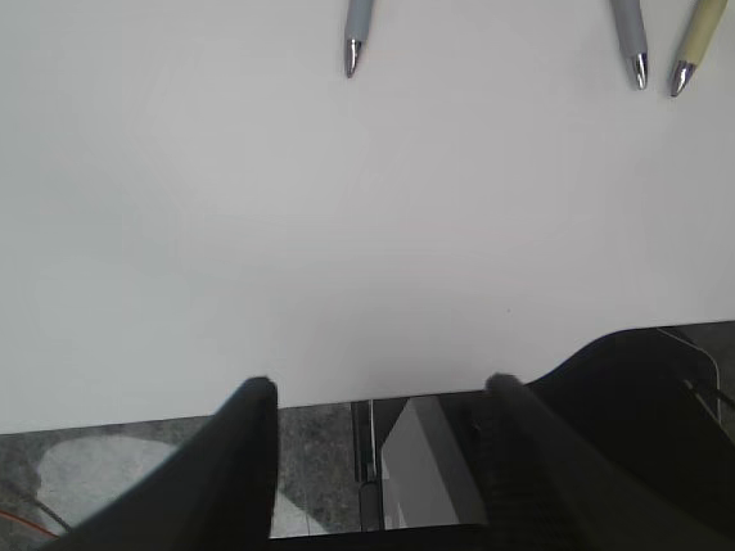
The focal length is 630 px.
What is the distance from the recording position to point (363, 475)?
1044mm

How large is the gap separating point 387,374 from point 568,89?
6.61 inches

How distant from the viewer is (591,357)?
328 mm

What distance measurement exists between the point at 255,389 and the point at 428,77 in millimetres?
233

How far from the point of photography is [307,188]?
12.13 inches

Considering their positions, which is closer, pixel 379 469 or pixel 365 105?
pixel 365 105

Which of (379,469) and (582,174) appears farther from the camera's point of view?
(379,469)

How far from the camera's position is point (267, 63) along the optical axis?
0.988ft

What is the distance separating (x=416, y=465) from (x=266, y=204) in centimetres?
60.6

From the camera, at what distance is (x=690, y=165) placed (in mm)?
317

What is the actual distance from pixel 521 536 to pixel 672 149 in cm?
27.4

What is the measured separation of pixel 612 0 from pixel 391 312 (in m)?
0.186

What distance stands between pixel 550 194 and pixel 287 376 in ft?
0.525

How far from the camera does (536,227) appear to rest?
31.6 cm

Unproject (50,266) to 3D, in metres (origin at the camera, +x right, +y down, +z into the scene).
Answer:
(-0.151, -0.004, 0.305)

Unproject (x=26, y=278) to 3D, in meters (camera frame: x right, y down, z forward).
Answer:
(-0.163, 0.001, 0.305)

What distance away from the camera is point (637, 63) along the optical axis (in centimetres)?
30.3

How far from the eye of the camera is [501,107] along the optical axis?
0.310 m

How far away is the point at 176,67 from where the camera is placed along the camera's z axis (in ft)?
0.980

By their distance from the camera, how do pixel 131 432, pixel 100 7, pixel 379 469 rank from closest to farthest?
pixel 100 7
pixel 379 469
pixel 131 432

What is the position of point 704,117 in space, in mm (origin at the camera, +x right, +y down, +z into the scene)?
(169, -79, 316)

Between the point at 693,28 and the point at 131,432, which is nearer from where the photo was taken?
the point at 693,28

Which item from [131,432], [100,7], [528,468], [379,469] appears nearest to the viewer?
[528,468]
